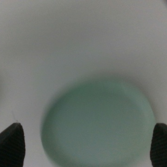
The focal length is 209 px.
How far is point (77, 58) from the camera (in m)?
0.465
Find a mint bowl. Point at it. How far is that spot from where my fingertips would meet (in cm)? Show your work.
Where the fingertips would meet: pixel (85, 141), depth ≈ 11.9 cm
Mint bowl: pixel (99, 121), depth ≈ 36.0 cm
Ahead = object depth - fingertip depth = 36.0 - 11.9 = 24.1 cm
Right of the fingertips ≈ 3.7 cm
Down from the fingertips ≈ 3.2 cm
Straight-line distance = √(ahead² + right² + down²) = √(24.1² + 3.7² + 3.2²) = 24.6 cm
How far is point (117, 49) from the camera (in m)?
0.451
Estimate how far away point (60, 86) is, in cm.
42.8
